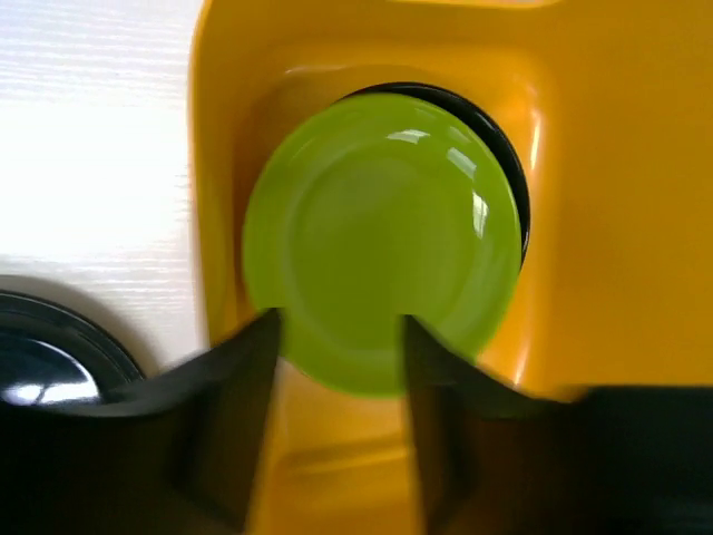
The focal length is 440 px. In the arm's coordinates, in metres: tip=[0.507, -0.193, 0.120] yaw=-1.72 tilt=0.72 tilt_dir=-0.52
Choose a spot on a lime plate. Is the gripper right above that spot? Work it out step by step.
Lime plate: at (382, 214)
Spot straight below the gripper: (298, 271)
Error right in the image ≈ 0.044 m
Error up in the image ≈ 0.029 m
Image right, in the arm's axes = (cos(yaw), sin(yaw)) = (cos(-1.72), sin(-1.72)) = (-0.149, -0.989)
Image up, in the arm's axes = (-sin(yaw), cos(yaw)) = (0.989, -0.149)
Move = error right * image right + error up * image up = 0.044 * (-0.149, -0.989) + 0.029 * (0.989, -0.149) = (0.022, -0.048) m
Target = tip + move = (0.507, -0.193) + (0.022, -0.048) = (0.529, -0.241) m
Length of the move = sqrt(0.022^2 + (-0.048)^2) = 0.053 m
Lined up (within 0.02 m)? 0.053 >= 0.02, so no
